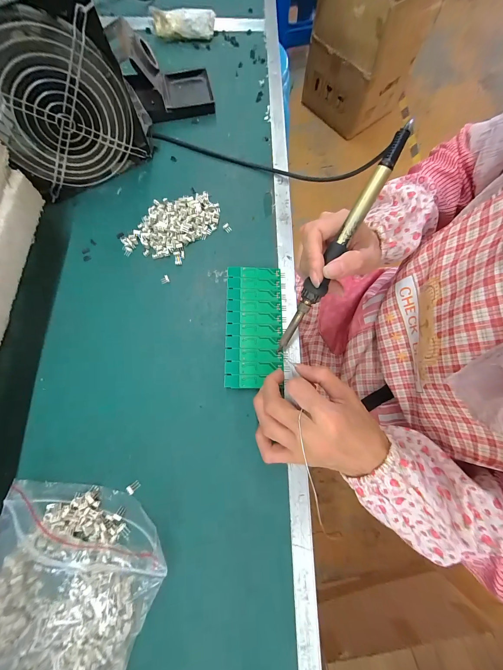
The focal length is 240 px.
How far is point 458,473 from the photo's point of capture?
219mm

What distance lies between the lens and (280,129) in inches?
13.81

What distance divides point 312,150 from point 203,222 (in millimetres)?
1395

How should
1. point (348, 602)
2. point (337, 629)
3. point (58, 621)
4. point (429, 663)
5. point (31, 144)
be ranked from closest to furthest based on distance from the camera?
1. point (58, 621)
2. point (31, 144)
3. point (429, 663)
4. point (337, 629)
5. point (348, 602)

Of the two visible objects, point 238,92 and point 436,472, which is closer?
point 436,472

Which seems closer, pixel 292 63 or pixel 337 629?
pixel 337 629

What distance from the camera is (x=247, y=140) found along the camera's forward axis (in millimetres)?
347

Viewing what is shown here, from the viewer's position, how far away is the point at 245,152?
34.1 cm

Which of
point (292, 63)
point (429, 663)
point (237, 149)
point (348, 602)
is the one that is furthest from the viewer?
point (292, 63)

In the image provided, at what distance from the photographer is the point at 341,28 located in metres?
1.125

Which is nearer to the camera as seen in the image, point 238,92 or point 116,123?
point 116,123

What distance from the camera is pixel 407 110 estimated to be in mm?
1458

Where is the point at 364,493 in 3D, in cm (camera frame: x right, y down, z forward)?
(10.5, 14.7, 22.7)

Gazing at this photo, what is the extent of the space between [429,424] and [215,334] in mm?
260

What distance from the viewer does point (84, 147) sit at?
0.281 m

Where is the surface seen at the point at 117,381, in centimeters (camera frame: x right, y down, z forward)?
(-14.9, 5.1, 27.3)

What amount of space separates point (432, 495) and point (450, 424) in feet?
0.247

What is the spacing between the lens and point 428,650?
527 mm

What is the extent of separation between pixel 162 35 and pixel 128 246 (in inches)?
14.92

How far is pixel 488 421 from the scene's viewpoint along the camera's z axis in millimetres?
175

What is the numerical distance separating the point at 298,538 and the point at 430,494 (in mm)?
122

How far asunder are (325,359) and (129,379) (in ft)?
0.984

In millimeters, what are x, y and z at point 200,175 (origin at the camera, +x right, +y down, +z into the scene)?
(-68, -214, 328)
